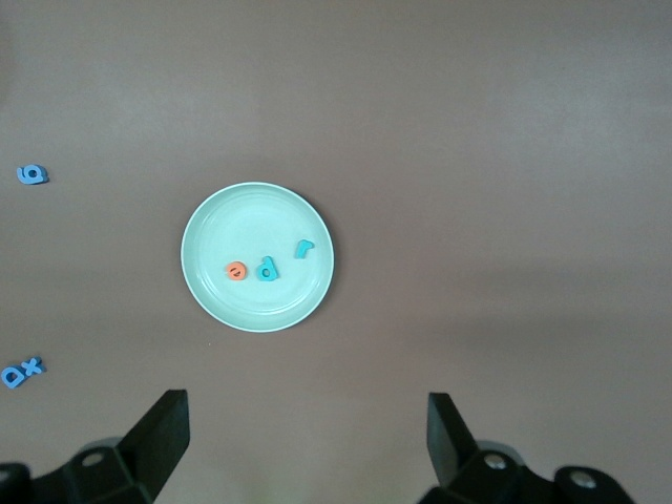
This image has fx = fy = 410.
**In this photo, does the green plate seen at (257, 310) lie less than 36 cm from the point the shot was taken from?
[A] No
[B] Yes**
A

**does the camera sit more than 80 cm from the spot at pixel (588, 371)
[A] Yes
[B] No**
B

**How distant is the green plate seen at (257, 310) from the spot at pixel (278, 444)?
[A] 37.2 cm
[B] 21.6 cm
[C] 63.8 cm**
B

**Tell me if the spot at pixel (264, 70) is farther away than the spot at pixel (278, 444).
[A] Yes
[B] No**
B

**If you stretched a string from the spot at pixel (236, 380) straight to the spot at pixel (188, 328), how long would it be?
[A] 20.3 cm
[B] 10.3 cm**
B

**Distance from the spot at pixel (405, 62) to the spot at pixel (264, 70)?
[A] 17.6 cm
[B] 28.7 cm**
A

